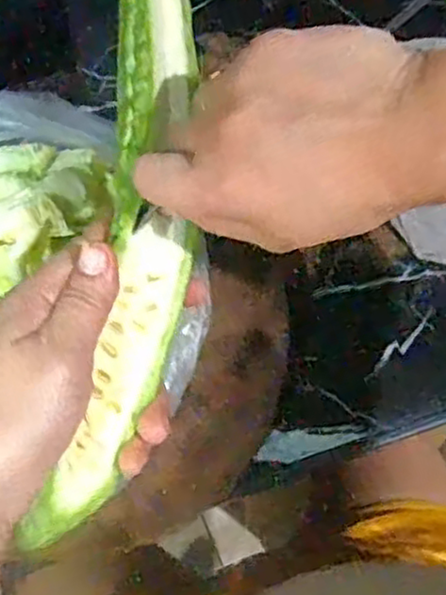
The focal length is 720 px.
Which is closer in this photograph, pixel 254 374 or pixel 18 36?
pixel 254 374

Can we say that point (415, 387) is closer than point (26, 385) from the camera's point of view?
No

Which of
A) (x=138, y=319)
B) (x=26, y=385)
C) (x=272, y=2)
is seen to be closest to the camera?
(x=26, y=385)

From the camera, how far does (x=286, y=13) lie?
620mm

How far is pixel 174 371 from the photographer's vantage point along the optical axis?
408 millimetres

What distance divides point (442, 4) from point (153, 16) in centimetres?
38.3

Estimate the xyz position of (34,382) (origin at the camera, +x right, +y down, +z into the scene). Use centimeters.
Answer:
(-7.0, 3.2, 26.2)

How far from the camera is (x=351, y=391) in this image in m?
0.497

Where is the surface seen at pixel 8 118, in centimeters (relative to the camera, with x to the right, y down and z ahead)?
(-12.2, -10.1, 39.5)

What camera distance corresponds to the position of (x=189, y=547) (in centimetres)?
106.0

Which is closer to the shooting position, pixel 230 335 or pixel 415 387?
pixel 230 335

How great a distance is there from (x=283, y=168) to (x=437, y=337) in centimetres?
28.9

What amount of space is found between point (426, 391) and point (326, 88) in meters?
0.295

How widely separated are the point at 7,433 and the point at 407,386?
324 millimetres

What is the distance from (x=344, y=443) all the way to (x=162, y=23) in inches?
11.63

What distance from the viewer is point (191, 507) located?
1.394ft

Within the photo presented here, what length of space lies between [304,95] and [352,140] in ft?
0.080

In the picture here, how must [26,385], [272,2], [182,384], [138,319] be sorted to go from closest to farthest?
[26,385] → [138,319] → [182,384] → [272,2]

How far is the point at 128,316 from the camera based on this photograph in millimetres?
307

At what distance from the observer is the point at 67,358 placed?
0.890 ft

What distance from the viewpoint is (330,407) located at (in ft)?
1.610

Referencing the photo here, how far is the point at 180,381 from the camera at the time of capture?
1.352 ft

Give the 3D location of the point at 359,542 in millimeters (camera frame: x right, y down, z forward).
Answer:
(105, 189, 565)
